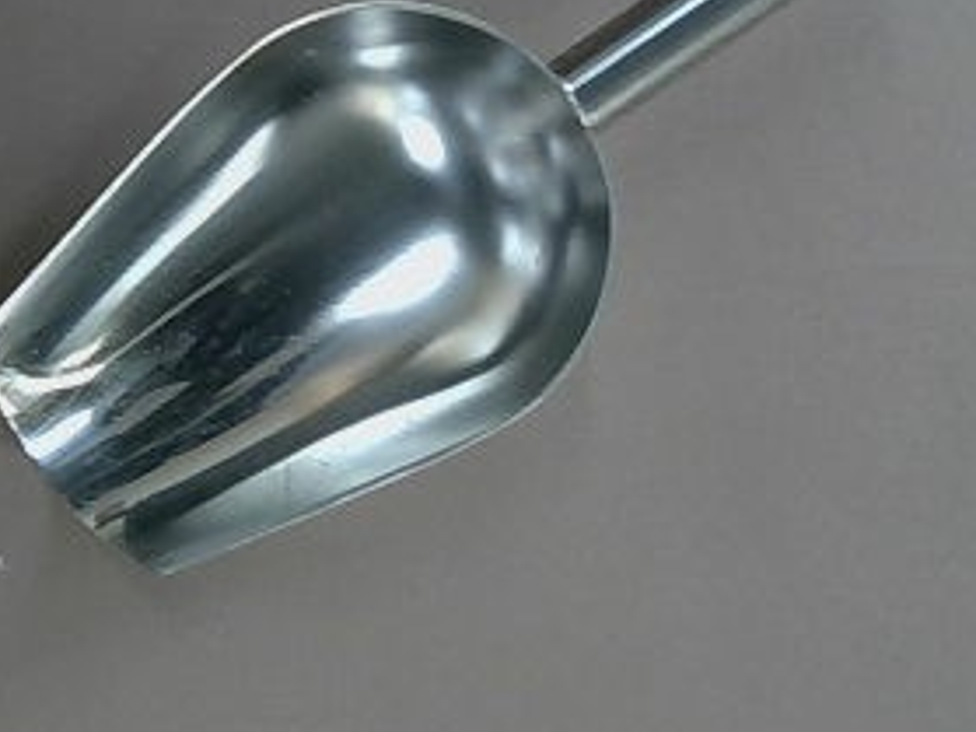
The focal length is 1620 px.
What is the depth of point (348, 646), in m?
0.386
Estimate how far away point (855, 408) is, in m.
0.393
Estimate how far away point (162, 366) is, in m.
0.359
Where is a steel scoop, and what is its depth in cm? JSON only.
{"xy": [320, 285], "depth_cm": 35.4}
